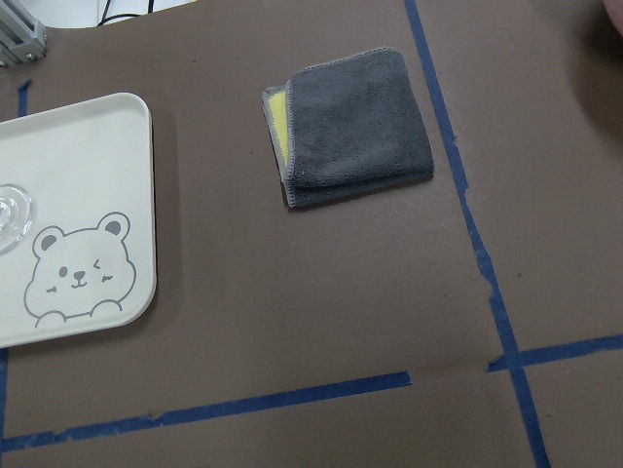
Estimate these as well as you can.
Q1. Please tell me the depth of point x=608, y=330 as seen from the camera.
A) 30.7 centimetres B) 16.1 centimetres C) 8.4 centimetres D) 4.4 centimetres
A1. A

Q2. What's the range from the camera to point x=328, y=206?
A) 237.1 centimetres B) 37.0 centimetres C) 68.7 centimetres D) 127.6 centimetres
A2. B

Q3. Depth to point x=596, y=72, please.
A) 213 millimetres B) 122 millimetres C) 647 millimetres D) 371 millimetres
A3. D

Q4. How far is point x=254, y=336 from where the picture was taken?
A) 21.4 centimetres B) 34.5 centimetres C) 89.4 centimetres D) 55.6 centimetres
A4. B

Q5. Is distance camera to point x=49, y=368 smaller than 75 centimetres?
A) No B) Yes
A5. B

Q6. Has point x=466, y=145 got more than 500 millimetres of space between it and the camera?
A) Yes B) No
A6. B

